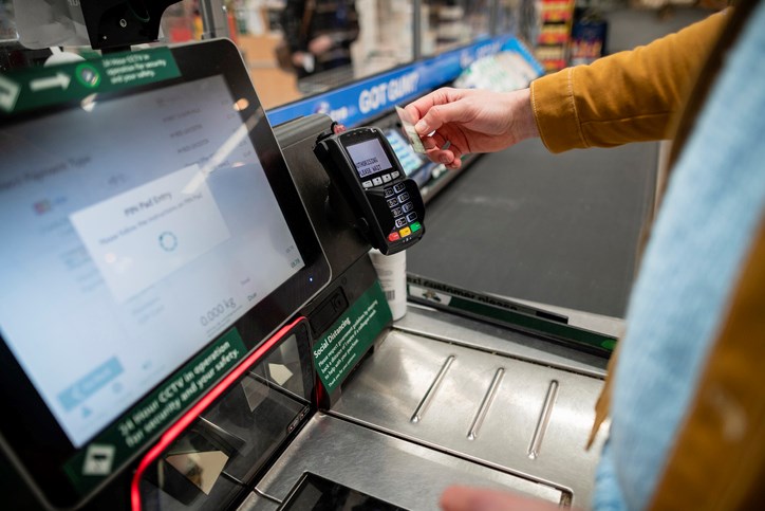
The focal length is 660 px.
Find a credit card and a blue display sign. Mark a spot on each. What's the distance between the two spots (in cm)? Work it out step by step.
Credit card: pixel (410, 130), depth ≈ 88.7 cm
Blue display sign: pixel (395, 84), depth ≈ 153.0 cm
Offset across the image ≈ 22.8 cm
Depth offset = 153.0 − 88.7 = 64.3 cm
Straight-line distance = √(offset across the image² + depth offset²) = √(22.8² + 64.3²) = 68.2 cm
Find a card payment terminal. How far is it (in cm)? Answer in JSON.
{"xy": [374, 187], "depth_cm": 73.7}
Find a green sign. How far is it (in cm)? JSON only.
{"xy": [154, 413], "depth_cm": 56.6}
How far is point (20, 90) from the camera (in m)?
0.515
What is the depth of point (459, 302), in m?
0.969
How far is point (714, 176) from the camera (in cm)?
39.6
